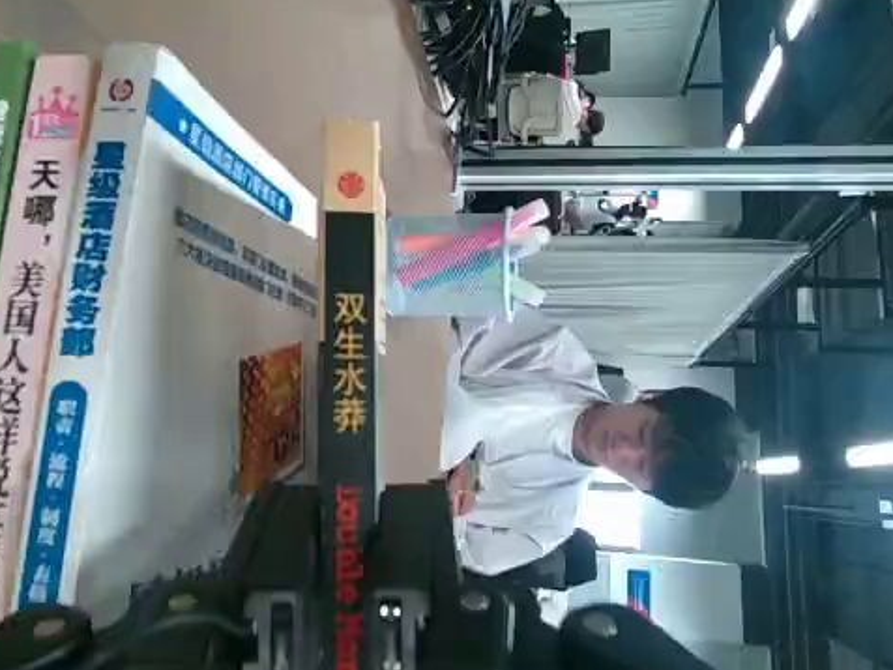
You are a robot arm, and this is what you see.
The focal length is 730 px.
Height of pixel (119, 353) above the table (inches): 1.7
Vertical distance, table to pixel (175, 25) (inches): 0.0
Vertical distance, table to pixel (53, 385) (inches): 1.3
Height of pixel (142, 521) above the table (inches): 1.7
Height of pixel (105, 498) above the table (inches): 1.7
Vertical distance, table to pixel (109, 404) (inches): 1.7
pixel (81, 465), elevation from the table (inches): 1.6
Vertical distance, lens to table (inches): 5.6
